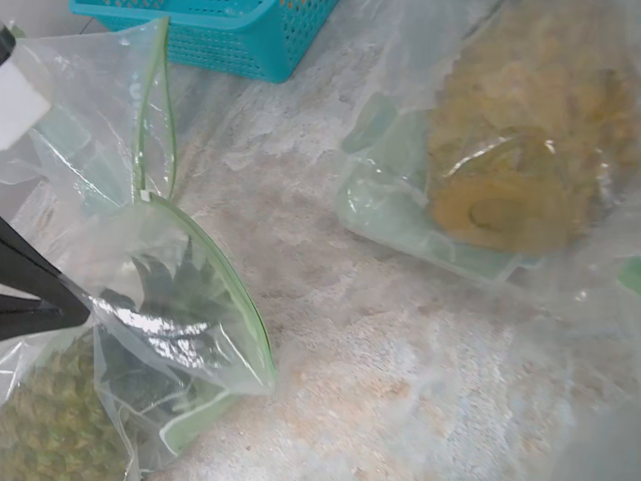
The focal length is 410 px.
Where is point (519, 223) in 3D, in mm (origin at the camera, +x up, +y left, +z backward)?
(7, -111, -268)

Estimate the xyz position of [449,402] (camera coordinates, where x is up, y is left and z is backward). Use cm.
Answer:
(-10.4, -8.4, -29.4)

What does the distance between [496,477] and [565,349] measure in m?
0.09

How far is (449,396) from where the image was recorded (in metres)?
0.30

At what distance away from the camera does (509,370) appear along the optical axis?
0.29 m

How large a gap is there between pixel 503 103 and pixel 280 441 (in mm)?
254

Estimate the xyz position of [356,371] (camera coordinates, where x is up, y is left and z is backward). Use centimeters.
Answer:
(-9.5, -2.5, -31.7)

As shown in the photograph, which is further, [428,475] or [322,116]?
[322,116]

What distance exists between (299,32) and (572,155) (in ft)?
0.98

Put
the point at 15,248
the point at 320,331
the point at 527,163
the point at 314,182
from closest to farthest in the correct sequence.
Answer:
the point at 15,248 → the point at 527,163 → the point at 320,331 → the point at 314,182

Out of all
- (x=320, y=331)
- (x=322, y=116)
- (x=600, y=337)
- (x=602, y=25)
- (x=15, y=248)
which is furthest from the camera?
(x=322, y=116)

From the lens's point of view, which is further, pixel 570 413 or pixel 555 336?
pixel 555 336

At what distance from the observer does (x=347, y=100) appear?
17.08 inches

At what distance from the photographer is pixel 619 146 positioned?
25.0 cm

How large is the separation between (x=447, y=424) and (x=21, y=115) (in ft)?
0.97

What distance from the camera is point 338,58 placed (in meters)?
0.46

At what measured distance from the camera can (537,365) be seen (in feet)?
0.96

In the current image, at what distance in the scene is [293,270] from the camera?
0.37 m

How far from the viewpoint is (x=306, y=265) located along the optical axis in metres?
0.37

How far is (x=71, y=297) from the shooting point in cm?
19.2

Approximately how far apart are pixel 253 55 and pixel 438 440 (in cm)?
36.1

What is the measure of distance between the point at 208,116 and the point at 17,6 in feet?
1.08

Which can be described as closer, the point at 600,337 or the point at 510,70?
the point at 510,70
